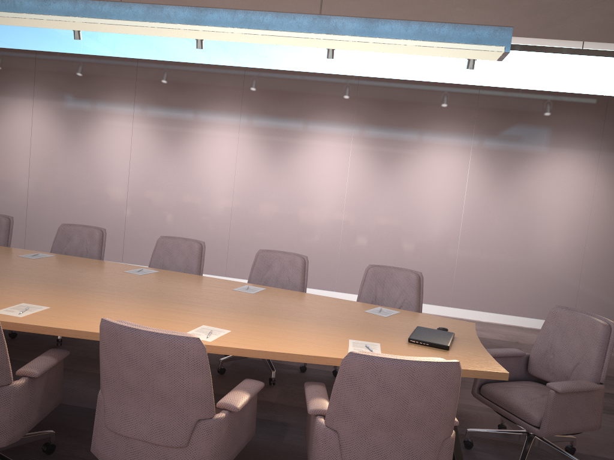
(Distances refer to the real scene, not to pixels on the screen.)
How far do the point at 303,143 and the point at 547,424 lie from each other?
5.03 meters

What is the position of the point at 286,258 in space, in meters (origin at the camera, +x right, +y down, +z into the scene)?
(-0.18, 0.25, 4.59)

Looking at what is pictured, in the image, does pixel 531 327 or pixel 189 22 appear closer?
pixel 189 22

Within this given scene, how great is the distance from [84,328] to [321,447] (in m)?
1.30

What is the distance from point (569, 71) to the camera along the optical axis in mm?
6958

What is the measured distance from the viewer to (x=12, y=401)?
2.27m

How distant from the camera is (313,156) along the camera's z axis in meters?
7.20

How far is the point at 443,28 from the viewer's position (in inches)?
115

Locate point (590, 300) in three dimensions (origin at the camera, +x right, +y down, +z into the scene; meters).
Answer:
(3.64, 0.91, 6.82)

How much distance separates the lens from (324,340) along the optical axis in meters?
2.85

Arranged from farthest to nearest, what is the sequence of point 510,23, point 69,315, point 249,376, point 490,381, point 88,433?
point 510,23 > point 249,376 > point 490,381 > point 88,433 > point 69,315

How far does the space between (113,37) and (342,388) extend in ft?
24.0

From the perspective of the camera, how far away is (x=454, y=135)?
6.91m

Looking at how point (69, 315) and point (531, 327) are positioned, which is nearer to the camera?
point (69, 315)

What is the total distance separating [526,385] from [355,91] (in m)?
4.69

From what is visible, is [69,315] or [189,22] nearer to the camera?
[69,315]

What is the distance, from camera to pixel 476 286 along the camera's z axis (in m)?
7.02

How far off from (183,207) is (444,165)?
3.63 m

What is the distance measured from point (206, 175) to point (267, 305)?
4.30 m

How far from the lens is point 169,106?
7439 mm

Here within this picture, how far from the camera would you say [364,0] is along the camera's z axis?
14.2 feet

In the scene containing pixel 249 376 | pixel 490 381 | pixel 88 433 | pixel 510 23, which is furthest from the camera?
pixel 510 23

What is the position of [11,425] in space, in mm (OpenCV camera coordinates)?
(-1264, 838, 2277)
